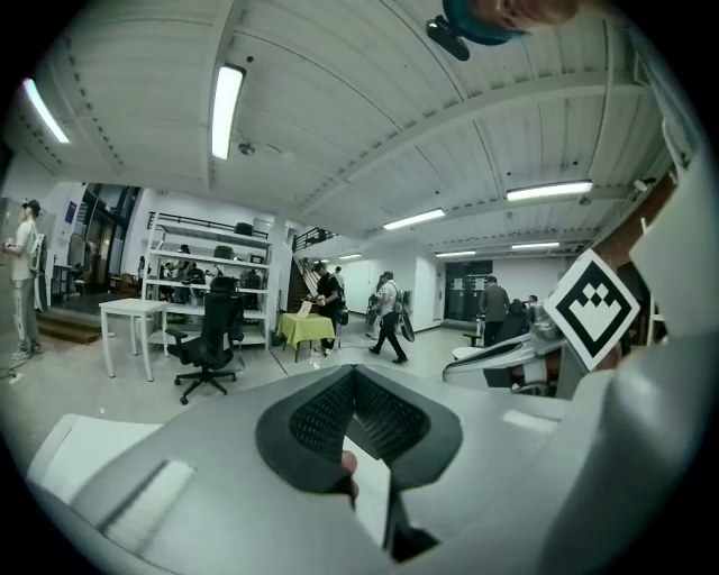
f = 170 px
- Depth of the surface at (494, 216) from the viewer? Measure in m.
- 2.87 m.
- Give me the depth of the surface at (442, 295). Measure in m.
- 5.69 m.
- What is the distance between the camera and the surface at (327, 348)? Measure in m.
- 2.87 m.
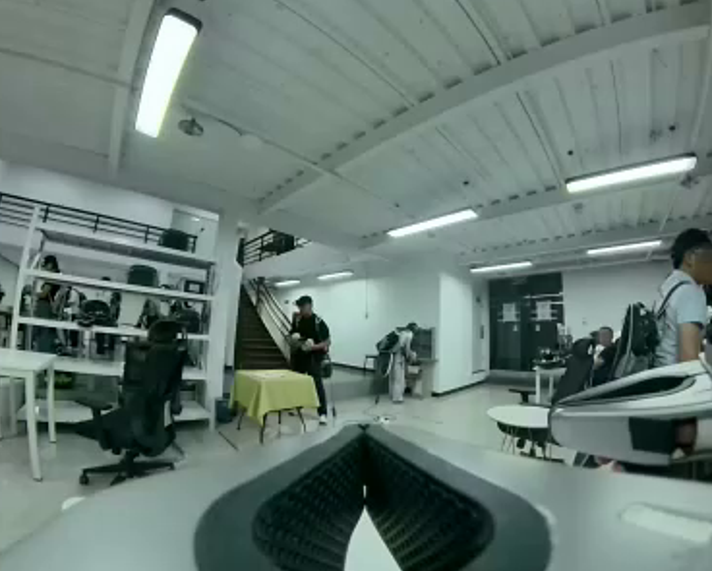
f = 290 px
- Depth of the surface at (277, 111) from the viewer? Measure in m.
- 2.21 m.
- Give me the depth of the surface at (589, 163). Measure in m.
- 2.46 m.
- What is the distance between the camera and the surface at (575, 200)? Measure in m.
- 2.86 m.
